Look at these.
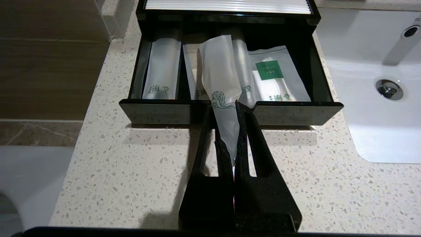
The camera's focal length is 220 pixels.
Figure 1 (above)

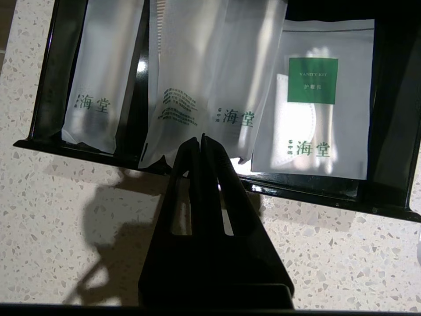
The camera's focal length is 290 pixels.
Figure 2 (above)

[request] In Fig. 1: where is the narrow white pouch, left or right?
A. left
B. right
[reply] B. right
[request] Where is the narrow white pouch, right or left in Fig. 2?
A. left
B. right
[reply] A. left
